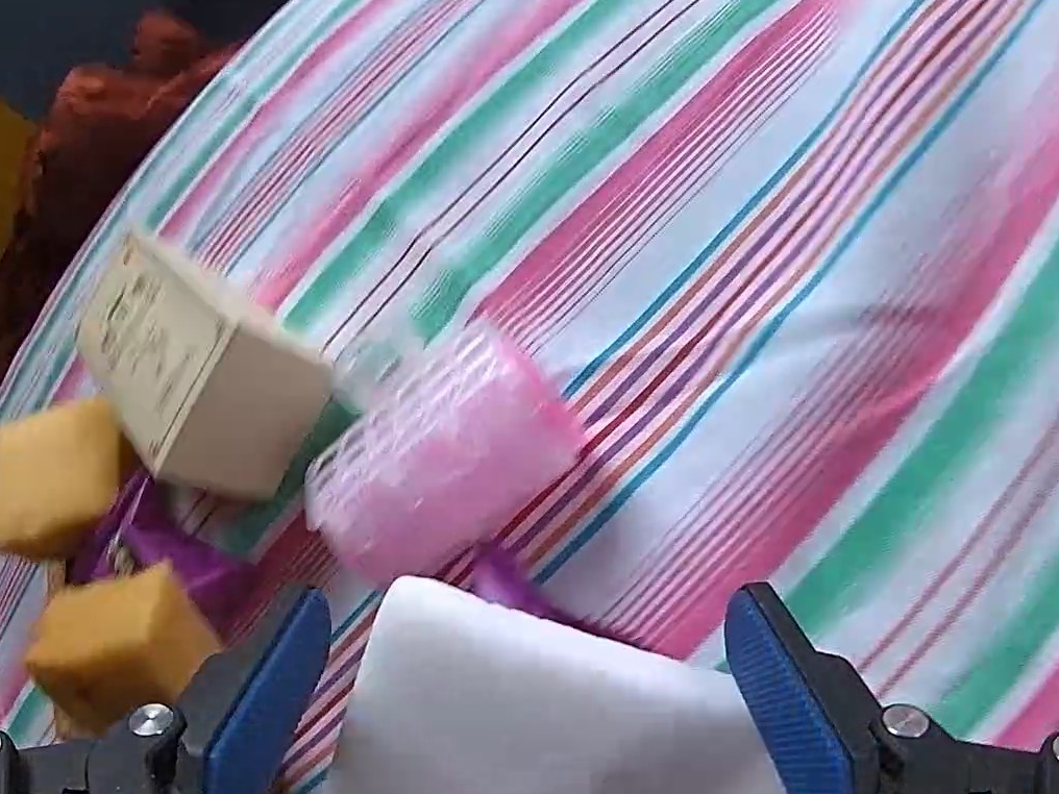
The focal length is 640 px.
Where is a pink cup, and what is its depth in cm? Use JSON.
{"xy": [447, 458], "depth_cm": 14.3}
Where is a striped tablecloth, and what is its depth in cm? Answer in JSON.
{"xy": [906, 156], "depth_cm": 14.3}
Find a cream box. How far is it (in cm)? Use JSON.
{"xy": [197, 375], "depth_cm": 16.1}
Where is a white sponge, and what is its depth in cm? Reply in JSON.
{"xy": [572, 771], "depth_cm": 10.0}
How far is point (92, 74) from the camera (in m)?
0.309
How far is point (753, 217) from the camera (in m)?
0.158
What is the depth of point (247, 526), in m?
0.199
